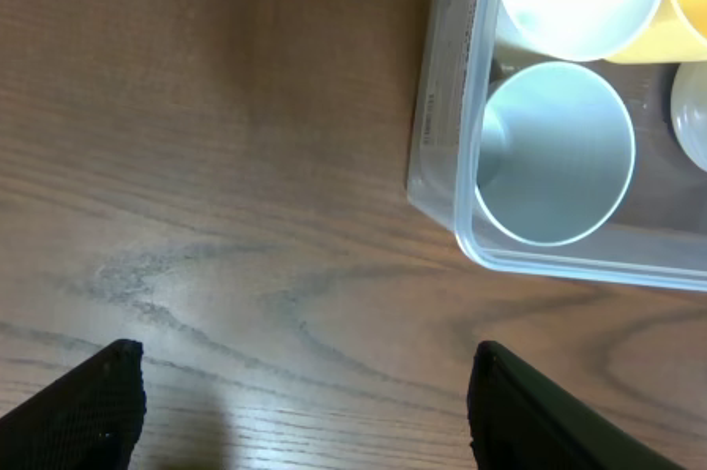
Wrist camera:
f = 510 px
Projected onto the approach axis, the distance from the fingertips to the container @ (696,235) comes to 21.0 cm.
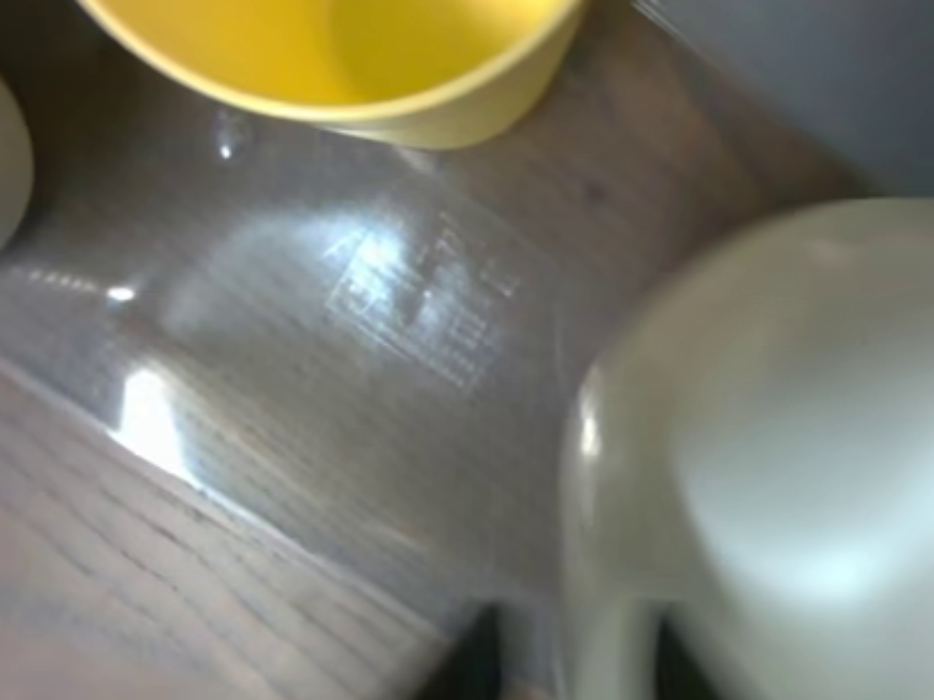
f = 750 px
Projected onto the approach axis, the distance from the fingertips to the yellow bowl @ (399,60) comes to 11.3 cm.
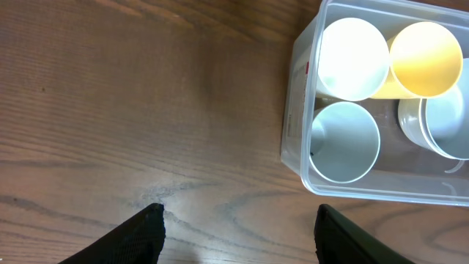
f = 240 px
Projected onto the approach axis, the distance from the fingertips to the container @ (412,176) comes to 20.4 cm.
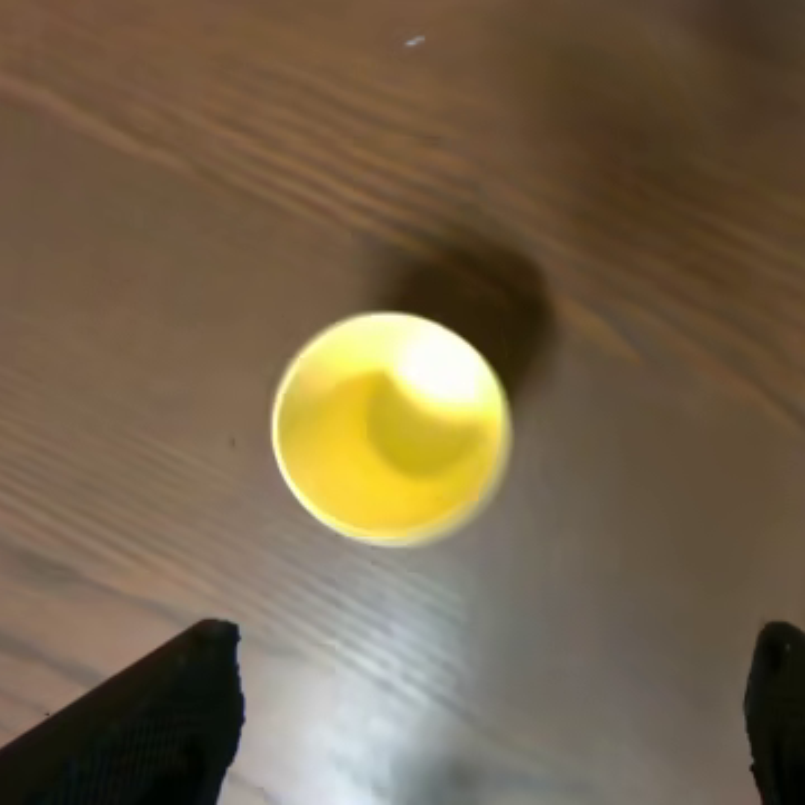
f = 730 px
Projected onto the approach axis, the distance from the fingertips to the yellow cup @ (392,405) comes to 21.6 cm.
